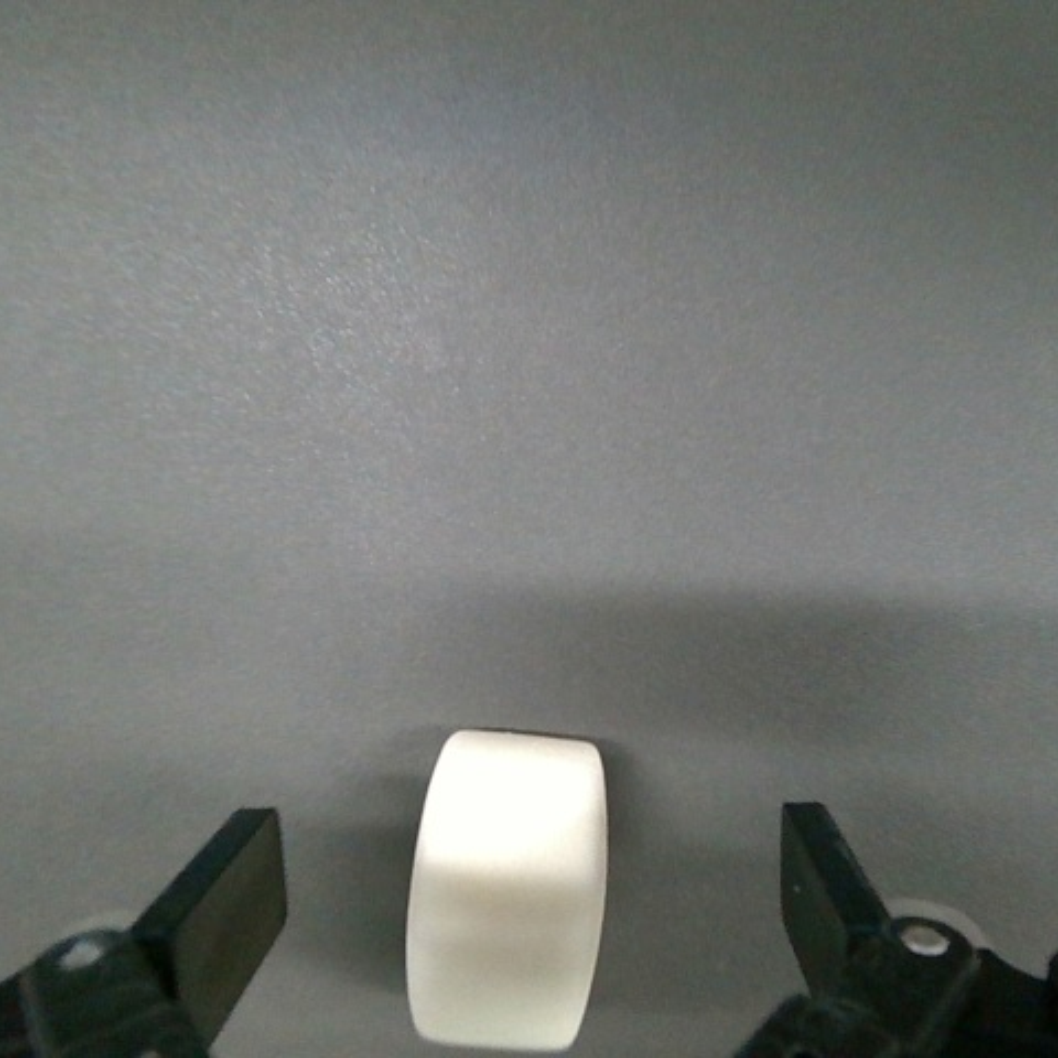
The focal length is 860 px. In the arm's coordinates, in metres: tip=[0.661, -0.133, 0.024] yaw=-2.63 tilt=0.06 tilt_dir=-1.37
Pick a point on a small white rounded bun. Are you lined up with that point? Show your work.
Small white rounded bun: pixel (510, 913)
Going straight down, the gripper lands at: (535, 856)
Offset right in the image ≈ -0.005 m
Offset up in the image ≈ -0.009 m
Image right, in the arm's axes = (cos(yaw), sin(yaw)) = (cos(-2.63), sin(-2.63)) = (-0.872, -0.490)
Image up, in the arm's axes = (-sin(yaw), cos(yaw)) = (0.490, -0.872)
Move = offset right × image right + offset up × image up = -0.005 × (-0.872, -0.490) + (-0.009) × (0.490, -0.872) = (0.000, 0.010) m
New position = tip + move = (0.661, -0.133) + (0.000, 0.010) = (0.661, -0.123) m
Length of the move = √(0.000² + 0.010²) = 0.010 m
Lined up (within 0.02 m)? 0.010 < 0.02, so yes
